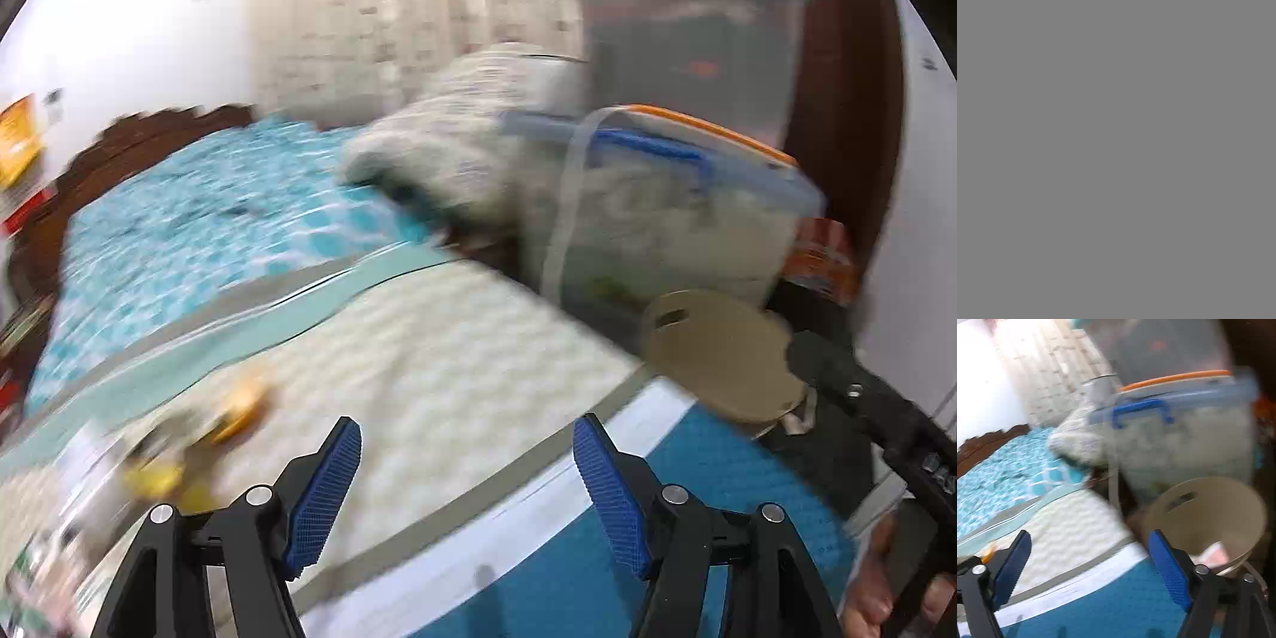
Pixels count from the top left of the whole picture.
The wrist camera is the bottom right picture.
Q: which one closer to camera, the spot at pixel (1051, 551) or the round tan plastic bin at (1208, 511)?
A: The spot at pixel (1051, 551).
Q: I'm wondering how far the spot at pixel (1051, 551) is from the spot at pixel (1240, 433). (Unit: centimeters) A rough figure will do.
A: 43 cm.
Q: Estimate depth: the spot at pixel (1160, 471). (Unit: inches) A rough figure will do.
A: 18 in.
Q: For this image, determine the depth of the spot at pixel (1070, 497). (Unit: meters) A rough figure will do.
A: 0.48 m.
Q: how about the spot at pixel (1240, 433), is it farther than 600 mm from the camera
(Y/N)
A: N.
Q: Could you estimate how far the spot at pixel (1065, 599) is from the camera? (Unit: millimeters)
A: 207 mm.
